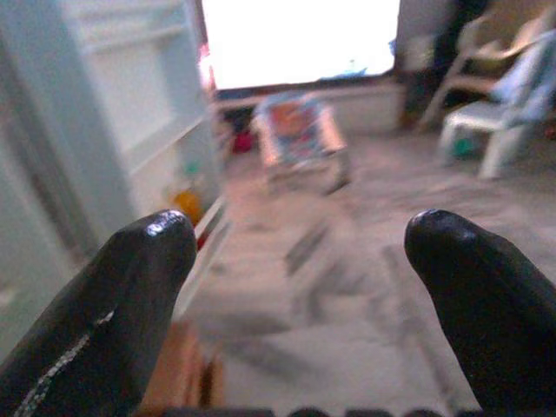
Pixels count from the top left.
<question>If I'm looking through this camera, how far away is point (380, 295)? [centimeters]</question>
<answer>Approx. 110.5 cm.</answer>
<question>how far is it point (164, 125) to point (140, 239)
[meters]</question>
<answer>Approx. 0.779 m.</answer>
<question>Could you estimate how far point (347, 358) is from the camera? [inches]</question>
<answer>Approx. 36.5 in.</answer>
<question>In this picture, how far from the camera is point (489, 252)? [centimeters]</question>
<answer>Approx. 7.2 cm.</answer>
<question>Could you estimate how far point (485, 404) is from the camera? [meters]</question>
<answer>Approx. 0.074 m.</answer>
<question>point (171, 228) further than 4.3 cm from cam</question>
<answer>Yes.</answer>
